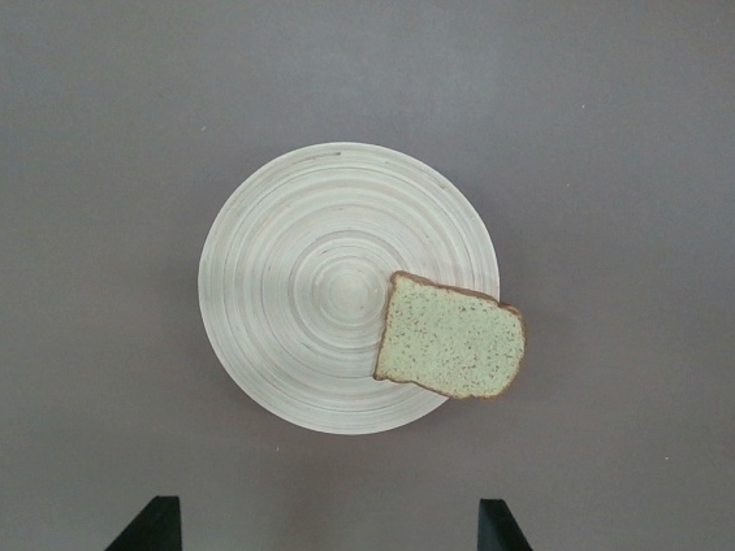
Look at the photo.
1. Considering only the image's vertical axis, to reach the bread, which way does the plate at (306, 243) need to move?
down
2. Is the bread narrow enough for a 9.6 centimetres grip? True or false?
False.
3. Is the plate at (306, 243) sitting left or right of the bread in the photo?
left
